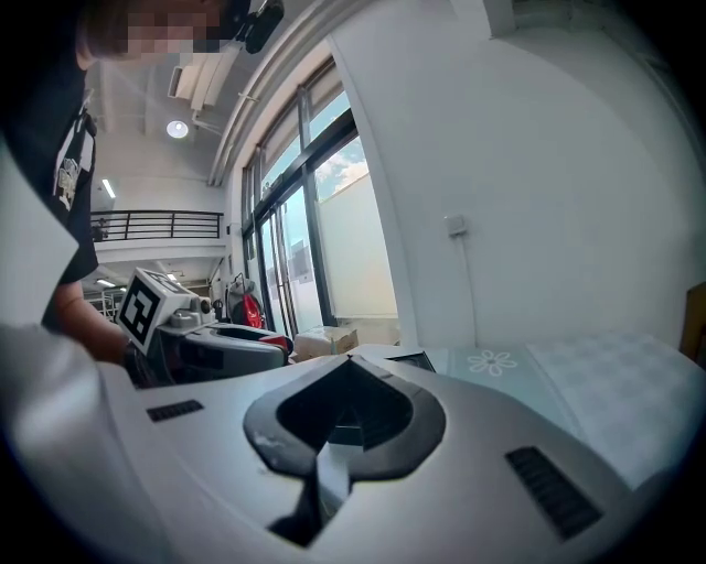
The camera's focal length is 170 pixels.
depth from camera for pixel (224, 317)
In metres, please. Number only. 2.36
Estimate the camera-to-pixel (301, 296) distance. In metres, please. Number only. 2.02
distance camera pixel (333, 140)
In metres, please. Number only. 1.44
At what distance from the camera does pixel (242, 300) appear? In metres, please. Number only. 2.34
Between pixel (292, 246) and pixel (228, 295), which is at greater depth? pixel (228, 295)
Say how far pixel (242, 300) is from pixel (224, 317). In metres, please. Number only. 0.53
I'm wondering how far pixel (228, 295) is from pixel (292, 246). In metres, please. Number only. 1.50
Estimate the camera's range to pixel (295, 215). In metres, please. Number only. 2.03
